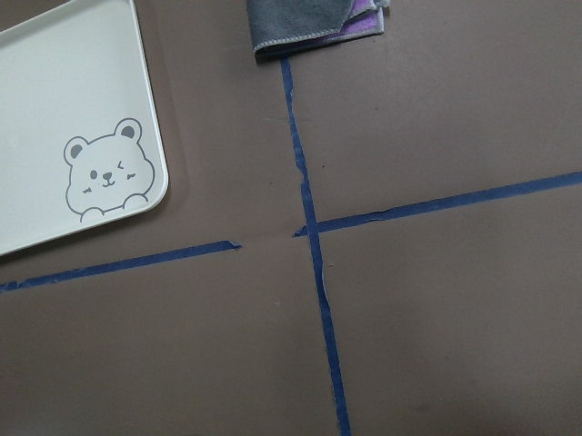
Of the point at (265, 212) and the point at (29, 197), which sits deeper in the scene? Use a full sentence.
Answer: Between the point at (265, 212) and the point at (29, 197), the object deeper in the scene is the point at (29, 197).
